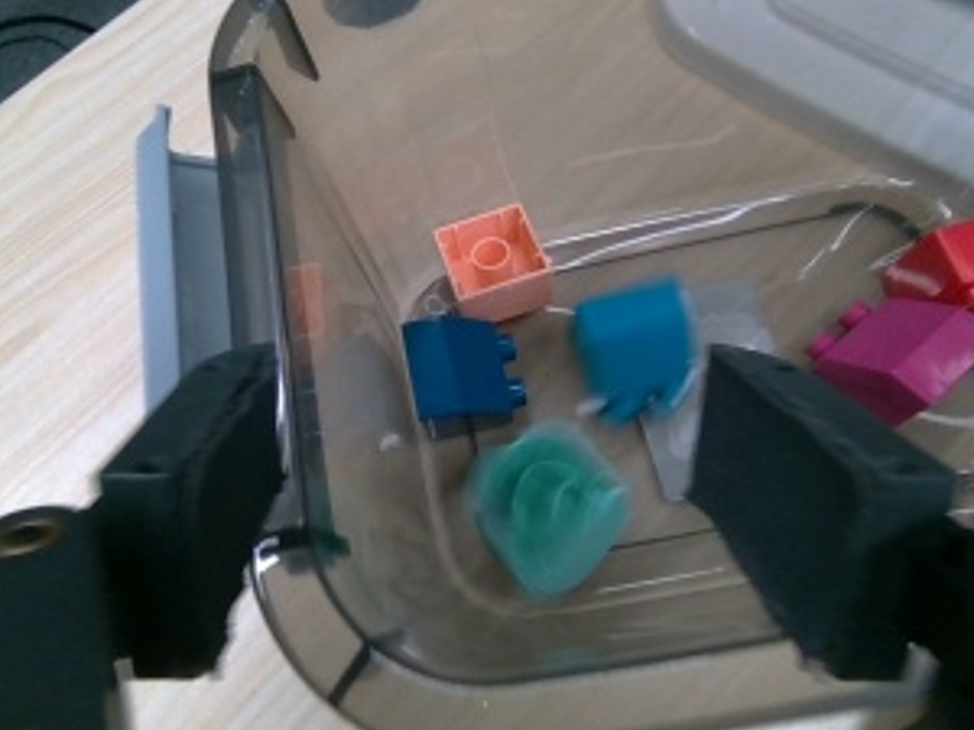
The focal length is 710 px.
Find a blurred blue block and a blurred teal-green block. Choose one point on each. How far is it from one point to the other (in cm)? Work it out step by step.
Blurred blue block: pixel (634, 342), depth ≈ 22.2 cm
Blurred teal-green block: pixel (547, 511), depth ≈ 20.9 cm
Gap in the image plane ≈ 5.8 cm
Depth gap = 22.2 − 20.9 = 1.3 cm
Straight-line distance = √(gap in the image plane² + depth gap²) = √(5.8² + 1.3²) = 5.9 cm
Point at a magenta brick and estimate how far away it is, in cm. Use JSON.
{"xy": [907, 358], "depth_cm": 19.6}
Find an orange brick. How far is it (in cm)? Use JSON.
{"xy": [491, 261], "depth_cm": 23.7}
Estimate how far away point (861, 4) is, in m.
0.275
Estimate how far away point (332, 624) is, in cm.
10.2
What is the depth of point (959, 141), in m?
0.251
